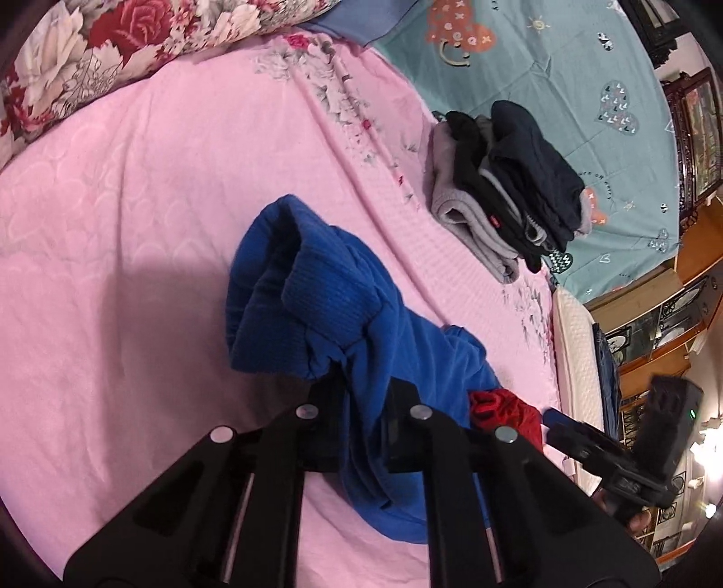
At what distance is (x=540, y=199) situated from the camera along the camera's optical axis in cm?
30.4

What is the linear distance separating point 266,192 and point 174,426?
0.168m

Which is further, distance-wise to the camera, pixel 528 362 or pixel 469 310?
pixel 528 362

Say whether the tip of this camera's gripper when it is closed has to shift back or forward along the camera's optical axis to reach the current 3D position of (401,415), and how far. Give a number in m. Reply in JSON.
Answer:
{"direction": "back", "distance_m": 0.049}

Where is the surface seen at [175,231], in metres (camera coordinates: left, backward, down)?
(0.108, -0.132, -0.033)

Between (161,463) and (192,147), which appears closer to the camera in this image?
(161,463)

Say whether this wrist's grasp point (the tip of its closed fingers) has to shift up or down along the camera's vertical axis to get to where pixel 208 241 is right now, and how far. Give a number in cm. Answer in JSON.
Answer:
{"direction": "up", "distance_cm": 6.2}

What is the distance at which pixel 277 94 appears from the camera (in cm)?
23.8

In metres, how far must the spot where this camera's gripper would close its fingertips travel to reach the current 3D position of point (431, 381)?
0.084

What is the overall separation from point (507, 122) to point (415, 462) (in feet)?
1.313

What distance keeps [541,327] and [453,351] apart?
53.4 cm

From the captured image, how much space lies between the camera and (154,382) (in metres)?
0.098

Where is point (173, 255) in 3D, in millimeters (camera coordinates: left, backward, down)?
(104, -128, -18)

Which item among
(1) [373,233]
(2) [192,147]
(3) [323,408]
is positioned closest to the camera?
(3) [323,408]

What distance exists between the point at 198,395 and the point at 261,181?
0.513 feet

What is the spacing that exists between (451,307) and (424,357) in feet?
0.444

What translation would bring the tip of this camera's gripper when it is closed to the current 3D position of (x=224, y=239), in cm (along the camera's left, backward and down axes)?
(8.4, -2.4, -6.5)

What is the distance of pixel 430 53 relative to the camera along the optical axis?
0.417m

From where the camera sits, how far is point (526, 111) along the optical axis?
30.6 cm

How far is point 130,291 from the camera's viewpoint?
104 mm

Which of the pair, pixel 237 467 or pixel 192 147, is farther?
pixel 192 147

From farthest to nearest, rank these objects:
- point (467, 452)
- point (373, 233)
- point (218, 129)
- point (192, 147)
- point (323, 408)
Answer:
1. point (373, 233)
2. point (218, 129)
3. point (192, 147)
4. point (323, 408)
5. point (467, 452)

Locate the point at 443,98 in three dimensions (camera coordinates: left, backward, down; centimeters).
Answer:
(-18.3, -49.2, -42.0)

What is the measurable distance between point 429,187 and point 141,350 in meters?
0.394

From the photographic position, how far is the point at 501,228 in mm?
357

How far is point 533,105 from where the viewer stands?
1.407ft

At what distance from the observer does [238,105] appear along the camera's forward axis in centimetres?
19.8
